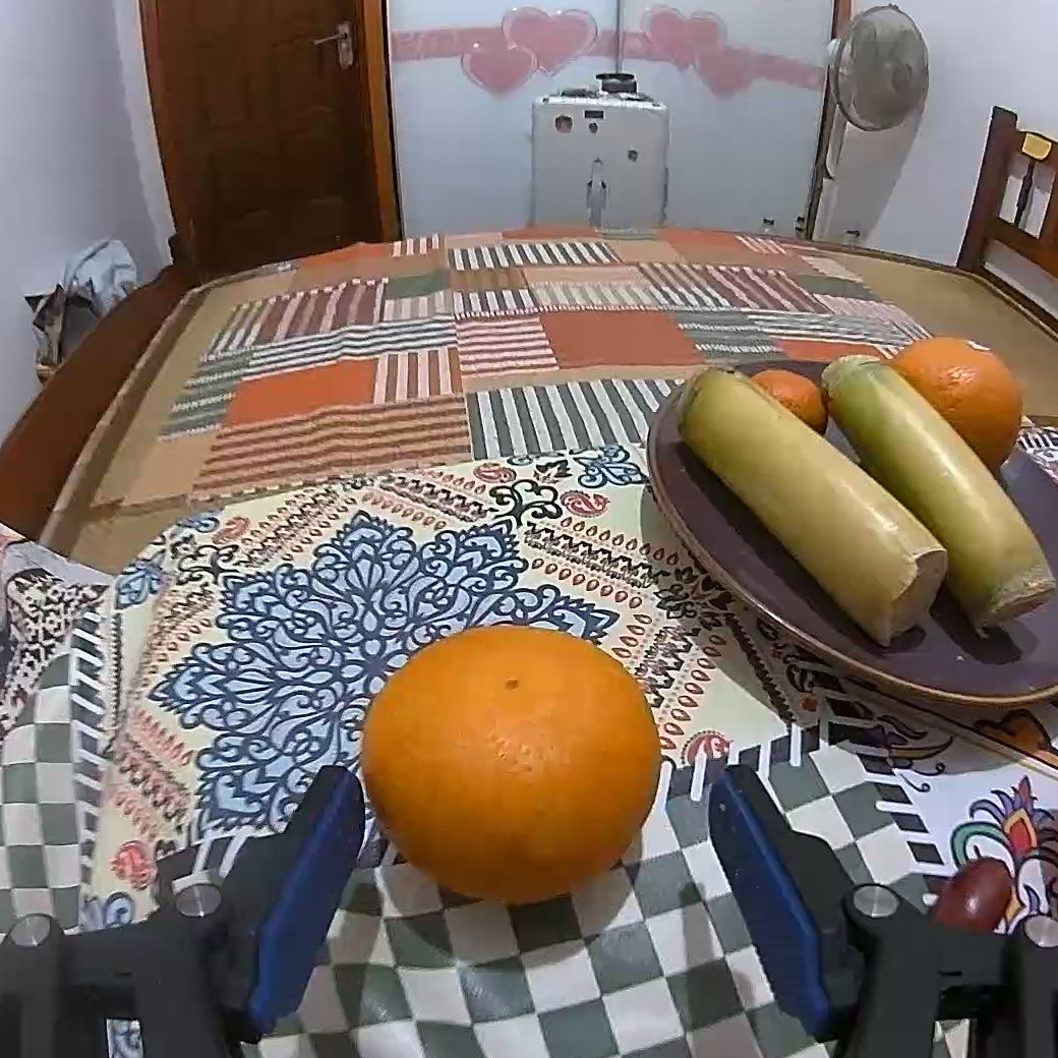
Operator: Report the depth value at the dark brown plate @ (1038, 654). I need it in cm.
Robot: Maybe 15.6 centimetres.
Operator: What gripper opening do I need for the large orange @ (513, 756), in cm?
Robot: Something like 5.9 centimetres.
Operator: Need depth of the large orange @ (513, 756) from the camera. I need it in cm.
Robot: That's 11.0 centimetres.
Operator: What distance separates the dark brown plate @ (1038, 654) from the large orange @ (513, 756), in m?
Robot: About 0.174 metres.
